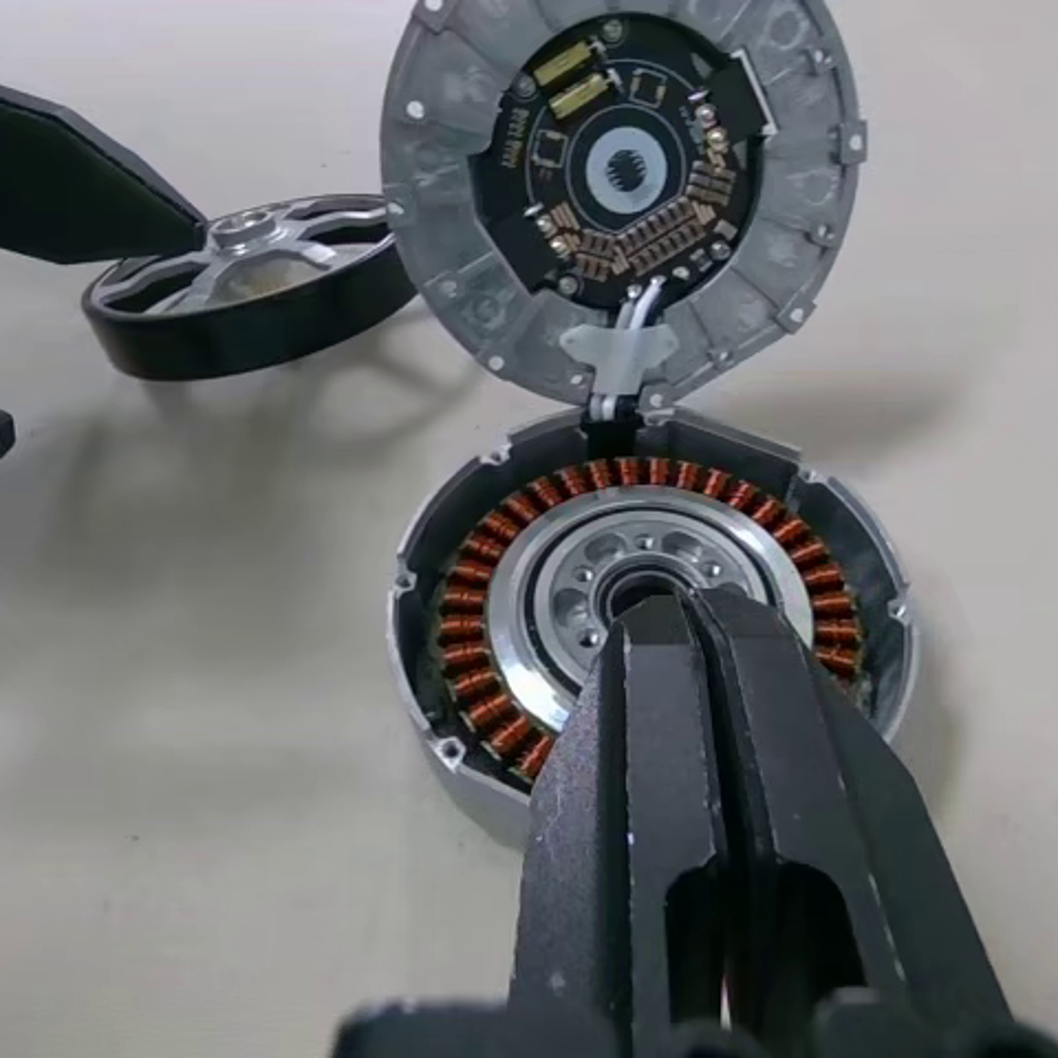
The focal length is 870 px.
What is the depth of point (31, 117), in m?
0.155
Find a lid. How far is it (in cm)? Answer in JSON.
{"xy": [620, 177], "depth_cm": 16.5}
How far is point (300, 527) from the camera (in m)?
0.193
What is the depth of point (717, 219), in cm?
17.1
